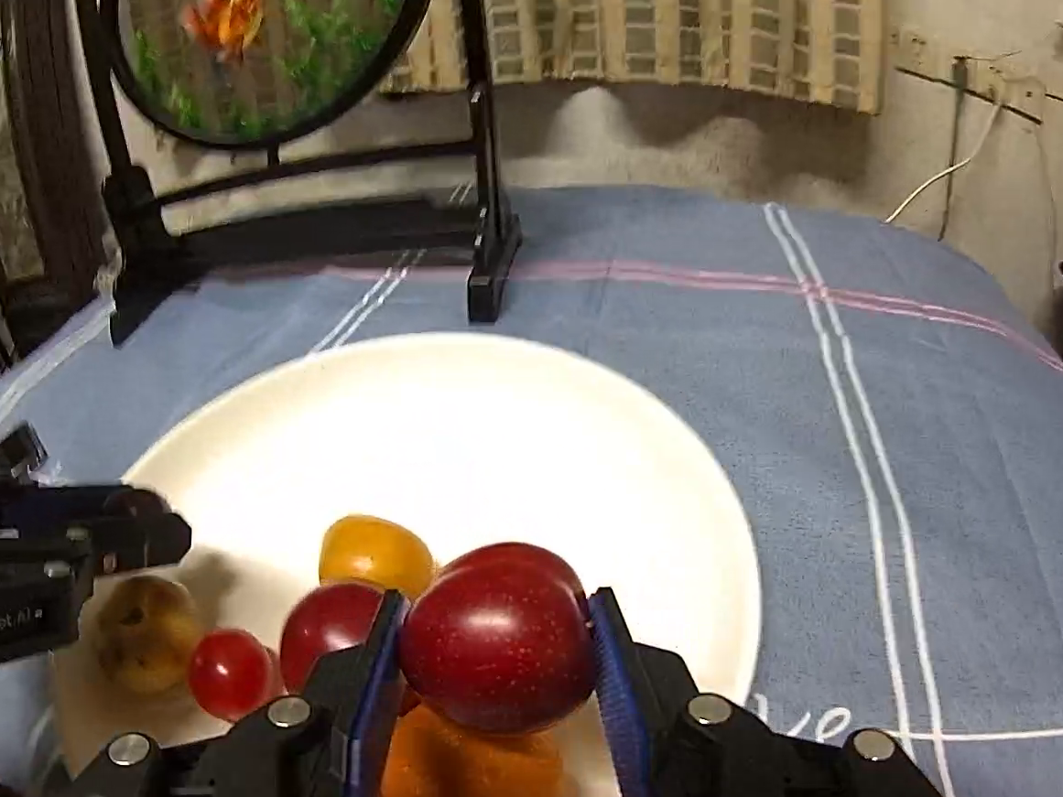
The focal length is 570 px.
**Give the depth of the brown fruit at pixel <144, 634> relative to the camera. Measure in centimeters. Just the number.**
15.4

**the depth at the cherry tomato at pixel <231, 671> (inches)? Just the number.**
5.9

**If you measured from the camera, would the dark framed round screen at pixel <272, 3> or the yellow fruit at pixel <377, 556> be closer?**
yellow fruit

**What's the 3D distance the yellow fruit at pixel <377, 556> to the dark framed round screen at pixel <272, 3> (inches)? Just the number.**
15.5

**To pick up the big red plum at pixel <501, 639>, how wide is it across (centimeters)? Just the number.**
3.5

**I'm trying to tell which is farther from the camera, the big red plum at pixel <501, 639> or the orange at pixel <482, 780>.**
orange

